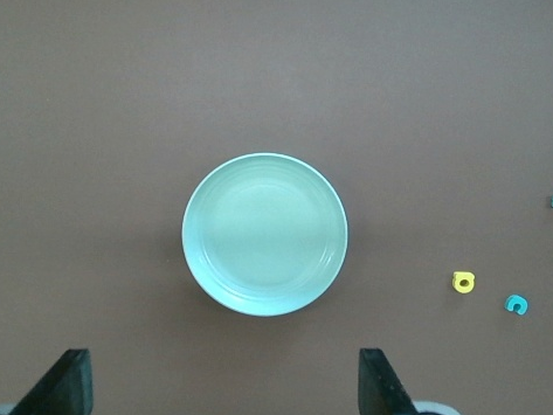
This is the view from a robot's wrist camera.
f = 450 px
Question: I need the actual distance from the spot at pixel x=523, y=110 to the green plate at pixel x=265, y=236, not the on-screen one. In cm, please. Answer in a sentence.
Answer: The actual distance between the spot at pixel x=523, y=110 and the green plate at pixel x=265, y=236 is close to 34.9 cm.

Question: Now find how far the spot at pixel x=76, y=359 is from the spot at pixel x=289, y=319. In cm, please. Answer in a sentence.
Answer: The spot at pixel x=289, y=319 and the spot at pixel x=76, y=359 sit about 46.1 cm from each other.

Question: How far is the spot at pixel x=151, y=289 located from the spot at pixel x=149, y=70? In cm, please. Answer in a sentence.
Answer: The direct distance between the spot at pixel x=151, y=289 and the spot at pixel x=149, y=70 works out to 27.2 cm.

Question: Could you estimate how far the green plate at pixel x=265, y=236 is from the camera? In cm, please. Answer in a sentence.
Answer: In camera coordinates, the green plate at pixel x=265, y=236 has a depth of 56.5 cm.

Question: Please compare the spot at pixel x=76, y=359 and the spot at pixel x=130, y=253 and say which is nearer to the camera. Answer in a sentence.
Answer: Of the spot at pixel x=76, y=359 and the spot at pixel x=130, y=253, the lower depth value goes to the spot at pixel x=76, y=359.

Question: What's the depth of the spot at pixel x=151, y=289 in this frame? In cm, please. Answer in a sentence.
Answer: From the viewpoint of this photo, the spot at pixel x=151, y=289 is 57.2 cm away.

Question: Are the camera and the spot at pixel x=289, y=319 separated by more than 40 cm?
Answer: yes

